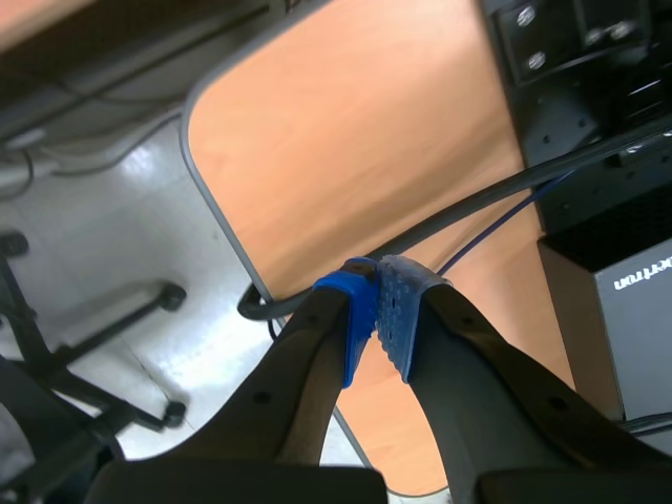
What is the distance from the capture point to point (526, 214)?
1.154ft

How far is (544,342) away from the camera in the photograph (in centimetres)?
40.3

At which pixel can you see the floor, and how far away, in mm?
(105, 230), 1089 mm

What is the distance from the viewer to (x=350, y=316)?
0.354 feet

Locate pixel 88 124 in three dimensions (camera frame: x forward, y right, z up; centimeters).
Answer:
(69.6, -42.7, 23.1)

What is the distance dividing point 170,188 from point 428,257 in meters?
0.888

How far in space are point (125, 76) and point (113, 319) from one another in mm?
883

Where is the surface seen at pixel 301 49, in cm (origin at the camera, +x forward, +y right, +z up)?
(29.3, -2.7, 15.0)

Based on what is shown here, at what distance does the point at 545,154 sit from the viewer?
12.89 inches

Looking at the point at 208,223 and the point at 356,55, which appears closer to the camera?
the point at 356,55

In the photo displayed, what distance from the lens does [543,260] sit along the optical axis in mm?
362

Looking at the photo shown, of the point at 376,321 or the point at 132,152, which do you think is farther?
the point at 132,152

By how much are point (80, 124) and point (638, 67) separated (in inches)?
29.24

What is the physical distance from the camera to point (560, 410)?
6.6 centimetres

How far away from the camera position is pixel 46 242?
1088mm

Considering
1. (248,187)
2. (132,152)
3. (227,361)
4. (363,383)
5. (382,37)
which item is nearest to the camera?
(382,37)

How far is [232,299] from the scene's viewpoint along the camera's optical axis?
1.195 metres

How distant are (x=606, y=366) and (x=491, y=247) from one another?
132mm
